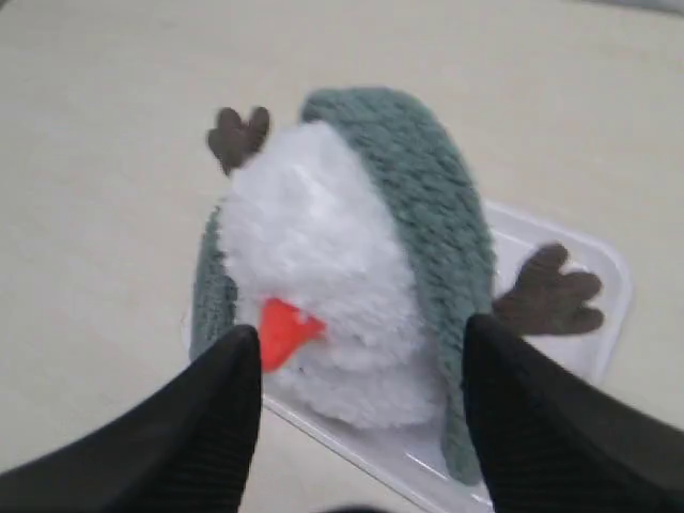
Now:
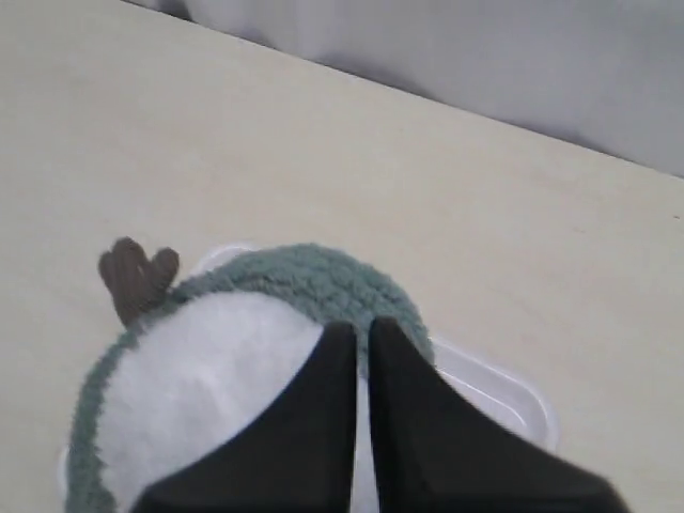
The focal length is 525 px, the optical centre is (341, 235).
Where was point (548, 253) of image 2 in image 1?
[629, 129]
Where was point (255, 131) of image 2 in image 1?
[332, 46]
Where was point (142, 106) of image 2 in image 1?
[230, 35]
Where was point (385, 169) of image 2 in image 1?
[458, 66]
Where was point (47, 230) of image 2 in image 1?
[161, 147]
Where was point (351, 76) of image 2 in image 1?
out of view
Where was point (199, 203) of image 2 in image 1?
[286, 114]
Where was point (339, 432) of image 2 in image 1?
on the gripper
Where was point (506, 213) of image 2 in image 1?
[583, 94]
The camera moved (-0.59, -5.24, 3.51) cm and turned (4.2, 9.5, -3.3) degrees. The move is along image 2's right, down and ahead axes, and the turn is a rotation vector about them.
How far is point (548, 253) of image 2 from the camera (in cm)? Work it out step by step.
In image 1: (629, 129)
Lens distortion: small
Without the rotation = (629, 129) rotated by (-4.2, -9.5, 3.3) degrees = (526, 188)
Shift in y = 188 − 253 = -65 px
Pixels from centre = 188 − 235 = -47 px
Depth = (focal length × move down − pixels from centre × move ahead) ÷ shift = (525 × (-5.24) − (-47) × 3.51) ÷ (-65) = (-2751 − (-164.97)) ÷ (-65) = -2586.03 ÷ (-65) = 39.8 cm
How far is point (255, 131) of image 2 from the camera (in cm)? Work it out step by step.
In image 1: (332, 46)
Lens distortion: small
Without the rotation = (332, 46) rotated by (-4.2, -9.5, 3.3) degrees = (255, 83)
Shift in y = 83 − 131 = -48 px
Pixels from centre = 83 − 235 = -152 px
Depth = (focal length × move down − pixels from centre × move ahead) ÷ shift = (525 × (-5.24) − (-152) × 3.51) ÷ (-48) = (-2751 − (-533.52)) ÷ (-48) = -2217.48 ÷ (-48) = 46.2 cm
